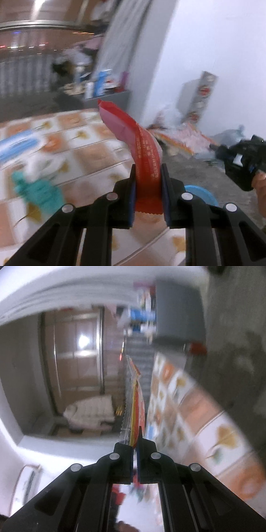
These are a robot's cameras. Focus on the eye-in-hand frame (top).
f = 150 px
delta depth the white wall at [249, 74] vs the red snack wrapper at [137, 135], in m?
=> 0.856 m
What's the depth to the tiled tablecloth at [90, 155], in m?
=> 0.368 m
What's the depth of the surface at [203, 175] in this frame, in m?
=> 1.075 m
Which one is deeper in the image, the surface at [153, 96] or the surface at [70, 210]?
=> The surface at [153, 96]
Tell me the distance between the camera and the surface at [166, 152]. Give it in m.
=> 1.249 m
